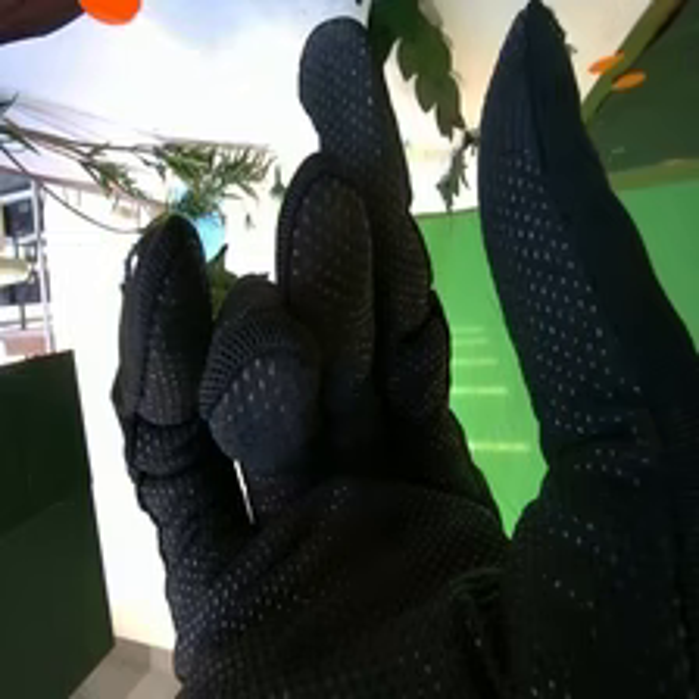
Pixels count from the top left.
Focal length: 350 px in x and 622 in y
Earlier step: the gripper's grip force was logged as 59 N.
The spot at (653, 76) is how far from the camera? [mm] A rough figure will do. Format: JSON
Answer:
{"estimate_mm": 157}
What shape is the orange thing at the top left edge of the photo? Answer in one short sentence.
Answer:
It looks round, though the top edge of the photo cuts it off.
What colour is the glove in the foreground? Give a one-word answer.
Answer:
Black
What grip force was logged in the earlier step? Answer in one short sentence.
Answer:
The logged grip force was 59 N.
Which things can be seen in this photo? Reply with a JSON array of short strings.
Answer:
["gloved hand", "leafy stems", "green panel", "dark green panel", "orange spots", "white wall"]
